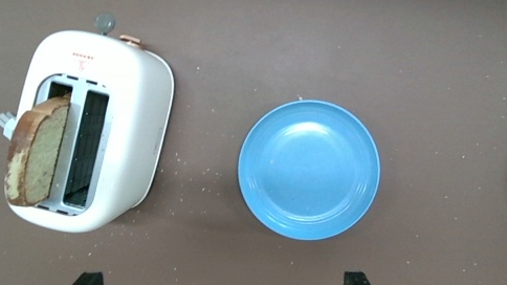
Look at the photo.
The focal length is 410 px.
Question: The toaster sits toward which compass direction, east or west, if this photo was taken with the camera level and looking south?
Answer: East.

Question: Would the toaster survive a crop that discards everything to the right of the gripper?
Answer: Yes.

